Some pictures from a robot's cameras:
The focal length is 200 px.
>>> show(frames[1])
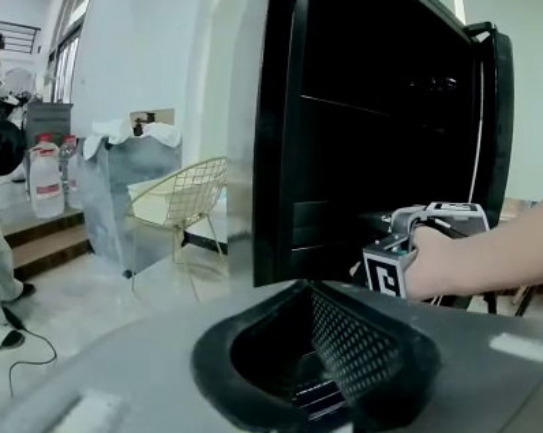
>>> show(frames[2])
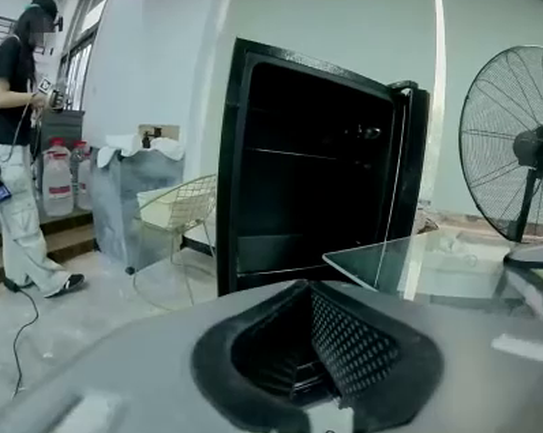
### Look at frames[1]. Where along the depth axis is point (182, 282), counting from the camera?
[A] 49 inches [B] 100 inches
A

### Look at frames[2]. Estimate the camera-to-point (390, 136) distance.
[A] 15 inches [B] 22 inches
A

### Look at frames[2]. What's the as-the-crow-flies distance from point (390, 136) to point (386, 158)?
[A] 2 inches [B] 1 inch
A

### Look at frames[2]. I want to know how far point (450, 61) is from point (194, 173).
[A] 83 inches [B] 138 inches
A

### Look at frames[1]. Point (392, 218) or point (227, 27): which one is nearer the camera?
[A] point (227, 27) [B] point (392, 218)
B

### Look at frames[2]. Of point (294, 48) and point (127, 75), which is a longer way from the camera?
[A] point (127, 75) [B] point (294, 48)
A

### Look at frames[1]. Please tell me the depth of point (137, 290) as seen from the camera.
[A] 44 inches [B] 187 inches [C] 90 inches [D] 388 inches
A

